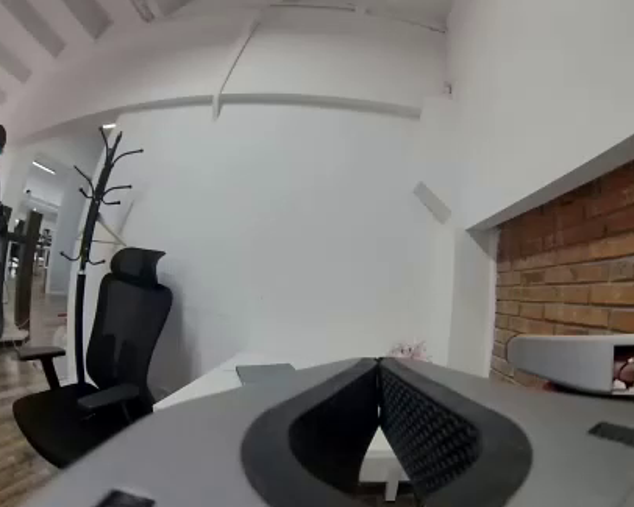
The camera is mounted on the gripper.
Depth estimate for the surface at 394,228, please. Answer in centimetres. Digits only.
Answer:
114
Which is at less depth: the surface at 406,172 or the surface at 188,60?
Answer:
surface at 406,172
How far into the scene is the surface at 344,35, counting from the camera? Answer in centimetres. Digits only.
Answer:
134
Estimate the distance between the camera and the surface at 372,186. Answer in centimetres. Digits only.
Answer:
119
What depth does the camera see the surface at 331,309 at? Answer in centimetres. Digits only.
Answer:
113
Now find how far the surface at 344,35 is from the surface at 406,172. Answer in centimetres. Digits only.
Answer:
122
What's the z-distance of the surface at 533,52 from the camera? Answer in centimetres. Digits only.
Answer:
39
